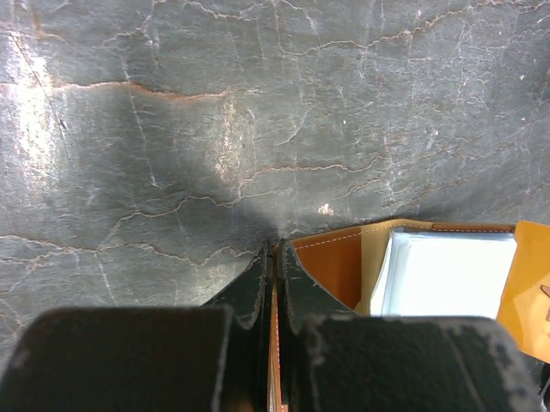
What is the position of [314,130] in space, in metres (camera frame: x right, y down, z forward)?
(0.015, -0.032, 0.142)

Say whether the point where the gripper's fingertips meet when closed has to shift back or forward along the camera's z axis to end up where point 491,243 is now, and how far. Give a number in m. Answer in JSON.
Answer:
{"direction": "forward", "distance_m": 0.019}

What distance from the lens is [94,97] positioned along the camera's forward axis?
0.343 feet

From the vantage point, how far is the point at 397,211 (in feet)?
0.59

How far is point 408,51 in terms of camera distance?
0.15 m

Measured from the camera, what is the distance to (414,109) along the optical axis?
0.16m

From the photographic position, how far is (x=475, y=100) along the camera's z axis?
175 mm

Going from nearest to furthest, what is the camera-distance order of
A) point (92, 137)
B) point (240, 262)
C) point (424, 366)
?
point (424, 366)
point (92, 137)
point (240, 262)

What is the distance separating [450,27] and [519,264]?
0.12 meters

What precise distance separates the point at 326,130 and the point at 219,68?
0.05m

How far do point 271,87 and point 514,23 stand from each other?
13.5 cm

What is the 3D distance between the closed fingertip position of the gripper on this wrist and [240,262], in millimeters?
17

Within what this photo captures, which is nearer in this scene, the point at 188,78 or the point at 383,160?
the point at 188,78

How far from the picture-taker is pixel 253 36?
0.12m

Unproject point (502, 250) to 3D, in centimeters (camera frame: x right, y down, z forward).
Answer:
(11.3, 2.2, 16.9)

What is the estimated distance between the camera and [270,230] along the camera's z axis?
15.1 cm

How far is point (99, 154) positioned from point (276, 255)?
0.07 meters

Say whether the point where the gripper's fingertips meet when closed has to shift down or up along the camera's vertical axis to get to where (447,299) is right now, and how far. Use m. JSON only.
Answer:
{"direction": "down", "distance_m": 0.030}

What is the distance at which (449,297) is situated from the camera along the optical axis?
7.12 inches

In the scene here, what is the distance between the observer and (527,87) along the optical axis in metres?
0.19

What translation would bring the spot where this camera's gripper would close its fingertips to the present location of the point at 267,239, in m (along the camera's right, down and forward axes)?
(-0.004, -0.005, 0.003)

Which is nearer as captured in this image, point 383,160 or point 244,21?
point 244,21

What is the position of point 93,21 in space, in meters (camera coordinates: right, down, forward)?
(-0.055, -0.054, 0.097)

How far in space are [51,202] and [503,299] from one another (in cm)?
21.8

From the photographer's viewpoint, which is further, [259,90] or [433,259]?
[433,259]

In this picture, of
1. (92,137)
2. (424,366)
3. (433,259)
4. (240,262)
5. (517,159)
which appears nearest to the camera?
(424,366)

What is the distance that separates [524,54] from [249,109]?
157 mm
